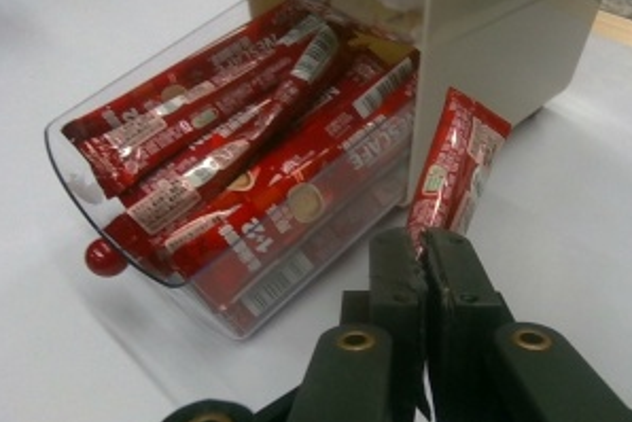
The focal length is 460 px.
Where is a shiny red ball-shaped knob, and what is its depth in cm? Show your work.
Position in the image: (107, 261)
Edges: (89, 245), (116, 272)
Apparent size = √((116 − 89)² + (272 − 245)²) = 38 px
Physical size ≈ 1.6 cm
Depth = focal length × physical size / apparent size = 460 × 1.6 / 38 = 19.4 cm
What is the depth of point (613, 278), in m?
0.231
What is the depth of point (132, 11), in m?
0.400
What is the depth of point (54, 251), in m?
0.237
